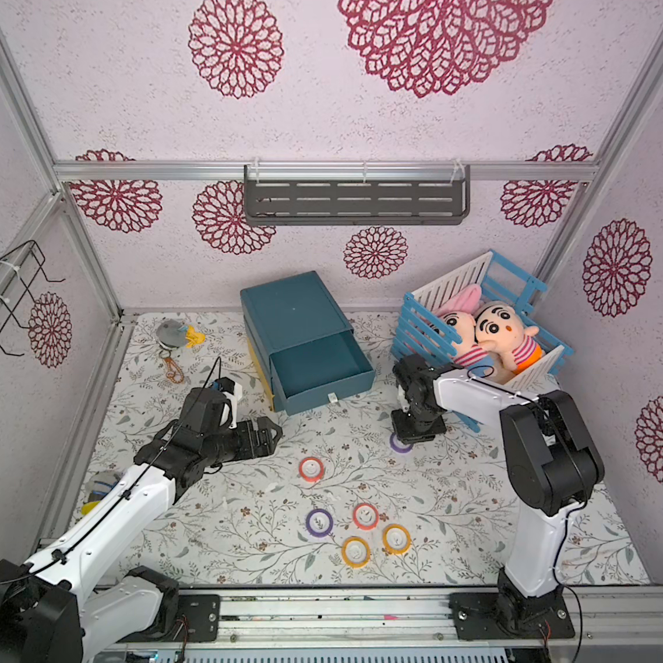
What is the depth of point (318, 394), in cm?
81.0
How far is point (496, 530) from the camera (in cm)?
85.6
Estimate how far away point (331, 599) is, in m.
0.788
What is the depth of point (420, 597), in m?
0.789
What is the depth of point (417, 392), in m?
0.756
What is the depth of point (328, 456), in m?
0.956
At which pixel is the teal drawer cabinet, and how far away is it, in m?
(305, 348), 0.864 m
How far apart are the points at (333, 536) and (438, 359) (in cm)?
44.5
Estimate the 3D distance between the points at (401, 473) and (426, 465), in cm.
6.2
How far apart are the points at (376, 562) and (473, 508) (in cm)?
23.4
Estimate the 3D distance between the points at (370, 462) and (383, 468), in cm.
2.9
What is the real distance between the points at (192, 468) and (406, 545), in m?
0.473
